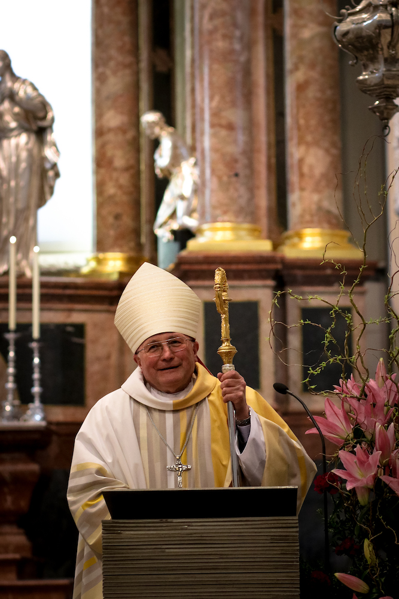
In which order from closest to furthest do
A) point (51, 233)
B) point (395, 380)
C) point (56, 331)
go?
point (395, 380), point (56, 331), point (51, 233)

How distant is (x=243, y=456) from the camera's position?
6250 mm

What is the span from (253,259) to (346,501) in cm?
791

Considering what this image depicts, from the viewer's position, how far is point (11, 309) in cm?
1187

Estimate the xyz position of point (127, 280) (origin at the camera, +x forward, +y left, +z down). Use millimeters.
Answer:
(14344, 603, -163)

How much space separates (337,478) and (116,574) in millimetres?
920

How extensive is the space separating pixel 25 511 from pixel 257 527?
742 cm

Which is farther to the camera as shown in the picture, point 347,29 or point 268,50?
point 268,50

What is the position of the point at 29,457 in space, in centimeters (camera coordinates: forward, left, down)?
(1171, 117, 109)

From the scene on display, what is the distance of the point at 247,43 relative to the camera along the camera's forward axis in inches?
539

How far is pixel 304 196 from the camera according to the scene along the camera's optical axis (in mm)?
13992

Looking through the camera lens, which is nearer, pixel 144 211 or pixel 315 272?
pixel 315 272

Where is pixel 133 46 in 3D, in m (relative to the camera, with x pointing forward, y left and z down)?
(15.78, 0.61, -2.34)

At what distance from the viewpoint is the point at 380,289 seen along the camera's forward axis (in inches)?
587

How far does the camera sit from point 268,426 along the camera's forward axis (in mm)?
6355

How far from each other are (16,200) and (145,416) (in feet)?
25.3

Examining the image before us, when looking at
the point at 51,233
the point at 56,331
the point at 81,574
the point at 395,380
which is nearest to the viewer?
the point at 395,380

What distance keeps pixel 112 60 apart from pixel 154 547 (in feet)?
38.4

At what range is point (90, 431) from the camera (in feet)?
21.6

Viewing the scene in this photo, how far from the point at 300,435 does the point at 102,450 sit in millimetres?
6178

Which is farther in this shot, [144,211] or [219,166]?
[144,211]

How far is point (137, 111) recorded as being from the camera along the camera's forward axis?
51.9 feet

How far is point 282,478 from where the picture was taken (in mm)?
6367
